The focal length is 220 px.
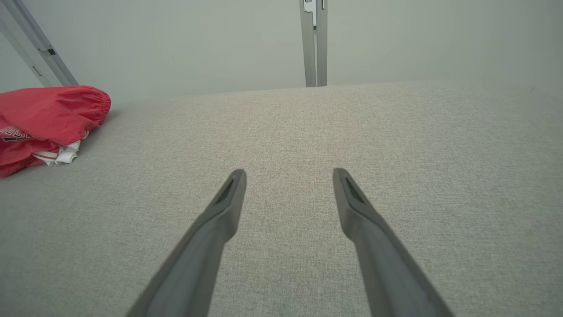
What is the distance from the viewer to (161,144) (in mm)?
355

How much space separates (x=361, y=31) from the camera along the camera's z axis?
2.113ft

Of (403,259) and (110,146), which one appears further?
(110,146)

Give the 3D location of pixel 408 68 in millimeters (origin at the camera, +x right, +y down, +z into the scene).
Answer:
(408, -288, 688)

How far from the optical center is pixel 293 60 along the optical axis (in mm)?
726

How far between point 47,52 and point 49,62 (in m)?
0.039

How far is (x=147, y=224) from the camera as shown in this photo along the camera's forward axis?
0.805 feet

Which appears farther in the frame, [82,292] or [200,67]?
[200,67]

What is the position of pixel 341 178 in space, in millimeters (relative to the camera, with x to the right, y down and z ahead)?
(28, 9, 99)

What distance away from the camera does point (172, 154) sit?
1.080 feet

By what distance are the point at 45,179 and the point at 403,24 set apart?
0.896 meters

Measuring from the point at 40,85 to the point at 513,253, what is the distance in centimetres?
126.3

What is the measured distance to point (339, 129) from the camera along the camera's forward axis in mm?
319

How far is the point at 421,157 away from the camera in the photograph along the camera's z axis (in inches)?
10.23

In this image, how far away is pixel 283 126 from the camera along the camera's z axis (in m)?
0.344

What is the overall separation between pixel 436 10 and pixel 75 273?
914mm

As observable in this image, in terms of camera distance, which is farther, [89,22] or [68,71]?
[68,71]
